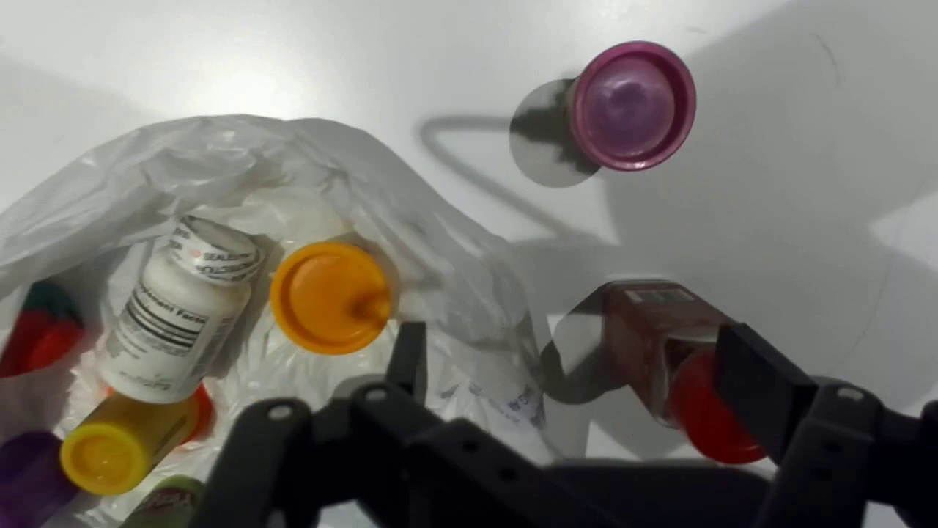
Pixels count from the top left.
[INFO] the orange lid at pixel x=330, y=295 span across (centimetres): 5.0
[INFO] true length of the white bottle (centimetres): 8.8
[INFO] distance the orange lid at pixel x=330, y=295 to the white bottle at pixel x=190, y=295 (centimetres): 6.3
